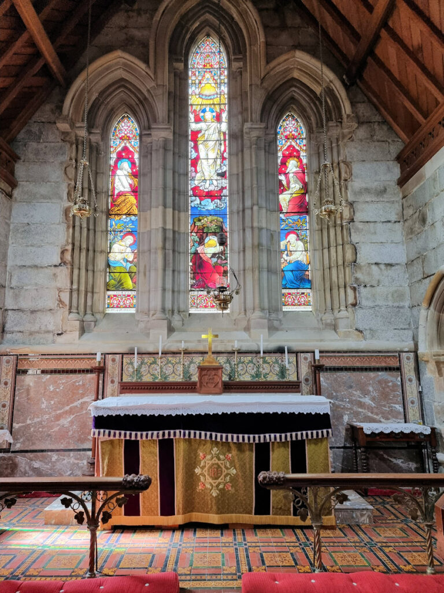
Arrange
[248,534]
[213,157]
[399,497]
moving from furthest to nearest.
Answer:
[213,157], [248,534], [399,497]

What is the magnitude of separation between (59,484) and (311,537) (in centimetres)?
257

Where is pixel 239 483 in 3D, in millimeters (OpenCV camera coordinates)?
(161, 1763, 4414)

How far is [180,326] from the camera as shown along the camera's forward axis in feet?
22.1

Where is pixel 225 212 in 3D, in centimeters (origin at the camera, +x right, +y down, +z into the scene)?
(5, -132, 732)

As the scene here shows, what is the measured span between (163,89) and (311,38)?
248cm

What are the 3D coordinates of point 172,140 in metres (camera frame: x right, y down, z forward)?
(-0.76, -2.40, 7.18)

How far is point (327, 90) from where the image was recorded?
284 inches

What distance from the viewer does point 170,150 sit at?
7168 millimetres

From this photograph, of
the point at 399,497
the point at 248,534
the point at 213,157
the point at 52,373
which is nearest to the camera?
the point at 399,497

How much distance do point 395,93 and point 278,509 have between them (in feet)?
18.1

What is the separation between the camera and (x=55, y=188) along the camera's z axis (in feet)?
22.5

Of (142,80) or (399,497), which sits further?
(142,80)

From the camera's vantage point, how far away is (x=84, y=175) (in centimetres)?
706

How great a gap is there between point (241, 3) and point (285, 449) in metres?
6.70

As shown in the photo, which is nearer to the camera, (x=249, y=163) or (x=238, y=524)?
(x=238, y=524)

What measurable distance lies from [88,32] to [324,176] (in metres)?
3.93

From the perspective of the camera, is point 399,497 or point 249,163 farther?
point 249,163

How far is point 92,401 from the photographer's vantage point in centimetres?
622

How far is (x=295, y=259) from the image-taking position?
7.18 m

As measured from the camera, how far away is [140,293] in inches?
271

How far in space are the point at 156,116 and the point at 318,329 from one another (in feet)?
13.3

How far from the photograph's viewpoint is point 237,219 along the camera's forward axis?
7133 millimetres
